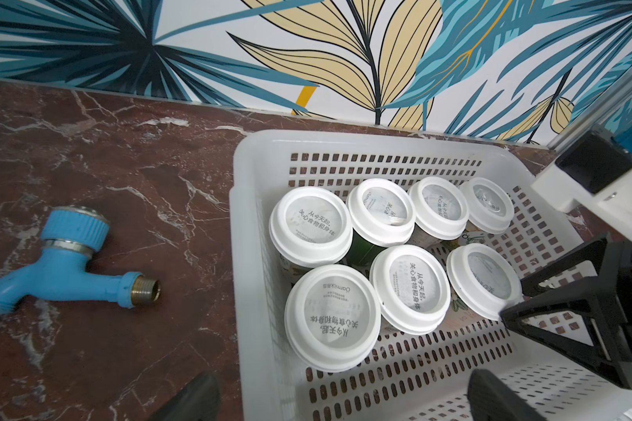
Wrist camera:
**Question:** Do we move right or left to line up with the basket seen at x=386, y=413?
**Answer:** right

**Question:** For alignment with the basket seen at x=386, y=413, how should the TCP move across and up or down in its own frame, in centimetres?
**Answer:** 4 right, then 15 down

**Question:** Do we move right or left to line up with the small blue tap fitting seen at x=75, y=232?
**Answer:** left

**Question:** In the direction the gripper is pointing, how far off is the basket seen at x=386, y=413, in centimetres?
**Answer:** 8

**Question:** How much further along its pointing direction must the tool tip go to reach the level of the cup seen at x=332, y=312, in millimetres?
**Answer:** 87

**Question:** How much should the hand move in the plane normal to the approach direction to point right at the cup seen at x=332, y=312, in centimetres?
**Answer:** 1 left, then 5 down

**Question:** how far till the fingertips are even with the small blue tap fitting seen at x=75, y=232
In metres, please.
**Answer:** 0.13

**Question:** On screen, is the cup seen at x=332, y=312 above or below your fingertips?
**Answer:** Above.

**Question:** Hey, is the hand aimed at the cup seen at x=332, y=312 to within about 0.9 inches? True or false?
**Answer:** False.

